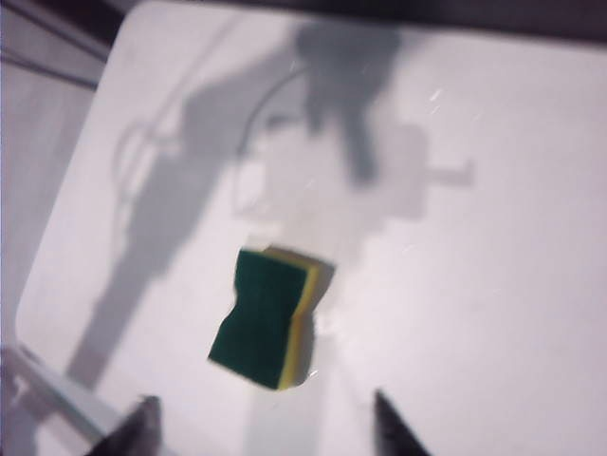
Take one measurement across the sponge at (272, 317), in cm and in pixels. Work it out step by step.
Real size ~ 6.3 cm
Endpoints: (234, 306), (305, 327)
Size in the image = sqrt((305 - 234)**2 + (327 - 306)**2) = 74 px
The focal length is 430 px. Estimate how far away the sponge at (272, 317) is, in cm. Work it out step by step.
Depth = focal length * real size / size in the image = 430 * 6.3 / 74 = 36.6 cm
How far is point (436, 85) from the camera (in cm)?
35.6
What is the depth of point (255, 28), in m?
0.452
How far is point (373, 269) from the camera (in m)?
0.353
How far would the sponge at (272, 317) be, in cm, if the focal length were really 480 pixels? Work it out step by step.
Depth = focal length * real size / size in the image = 480 * 6.3 / 74 = 40.9 cm
